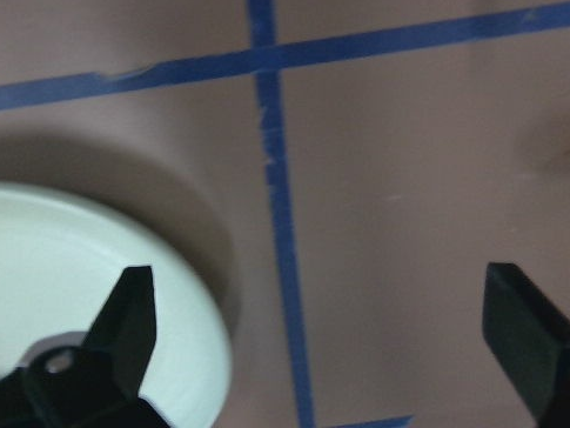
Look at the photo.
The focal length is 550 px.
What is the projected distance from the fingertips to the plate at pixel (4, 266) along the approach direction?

Roughly 7.2cm

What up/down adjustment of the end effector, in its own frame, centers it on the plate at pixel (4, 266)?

Down 3.0cm

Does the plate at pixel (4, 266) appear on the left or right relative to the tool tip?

Left

